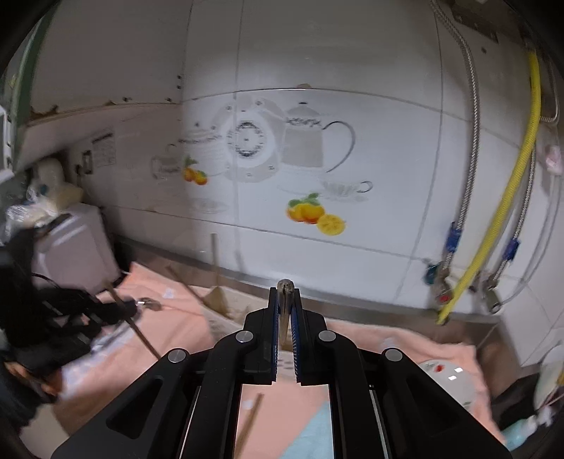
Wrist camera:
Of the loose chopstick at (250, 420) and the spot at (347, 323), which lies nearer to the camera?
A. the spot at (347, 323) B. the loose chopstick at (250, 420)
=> B
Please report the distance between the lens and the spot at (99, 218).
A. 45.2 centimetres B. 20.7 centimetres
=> A
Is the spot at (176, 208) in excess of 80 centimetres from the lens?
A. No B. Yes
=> A
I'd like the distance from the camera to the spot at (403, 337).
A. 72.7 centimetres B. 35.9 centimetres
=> B
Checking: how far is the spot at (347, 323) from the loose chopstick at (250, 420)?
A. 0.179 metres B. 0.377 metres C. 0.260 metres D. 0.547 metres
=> C
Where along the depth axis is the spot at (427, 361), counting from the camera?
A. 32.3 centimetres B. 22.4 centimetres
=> A
